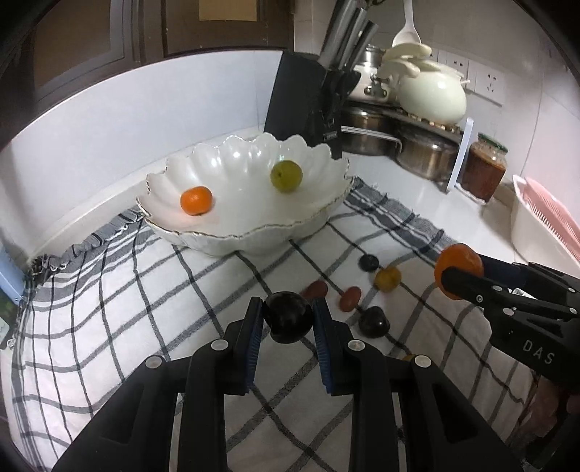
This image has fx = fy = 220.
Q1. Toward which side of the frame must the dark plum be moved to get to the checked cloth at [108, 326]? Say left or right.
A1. Left

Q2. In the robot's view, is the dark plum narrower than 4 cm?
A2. Yes

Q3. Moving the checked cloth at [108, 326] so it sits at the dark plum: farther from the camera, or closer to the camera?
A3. Closer

